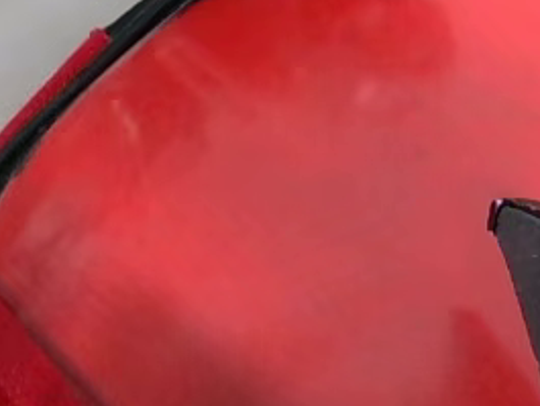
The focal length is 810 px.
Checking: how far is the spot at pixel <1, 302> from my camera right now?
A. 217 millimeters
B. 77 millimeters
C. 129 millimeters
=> C
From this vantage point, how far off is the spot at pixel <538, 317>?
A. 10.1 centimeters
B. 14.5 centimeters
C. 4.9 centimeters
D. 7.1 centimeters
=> A
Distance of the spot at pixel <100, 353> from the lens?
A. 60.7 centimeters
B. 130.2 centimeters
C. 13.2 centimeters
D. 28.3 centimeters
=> C
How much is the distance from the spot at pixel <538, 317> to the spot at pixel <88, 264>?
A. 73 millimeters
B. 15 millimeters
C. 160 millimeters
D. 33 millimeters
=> A
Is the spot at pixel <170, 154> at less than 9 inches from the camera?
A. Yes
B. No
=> A
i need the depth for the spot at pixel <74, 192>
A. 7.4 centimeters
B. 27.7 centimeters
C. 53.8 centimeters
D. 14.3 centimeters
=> D
